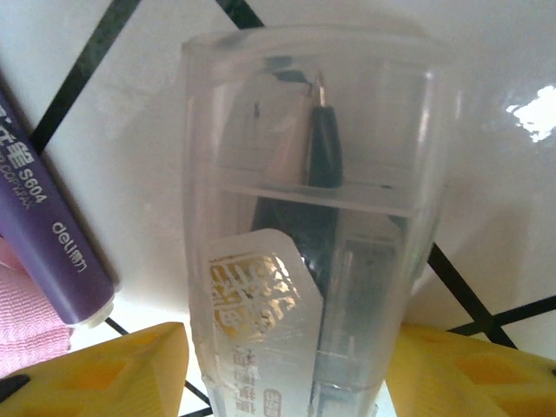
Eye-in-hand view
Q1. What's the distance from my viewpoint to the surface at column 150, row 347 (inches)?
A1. 3.0 inches

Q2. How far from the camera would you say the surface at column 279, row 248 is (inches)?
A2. 2.6 inches

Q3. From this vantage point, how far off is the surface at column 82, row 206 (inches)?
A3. 3.4 inches

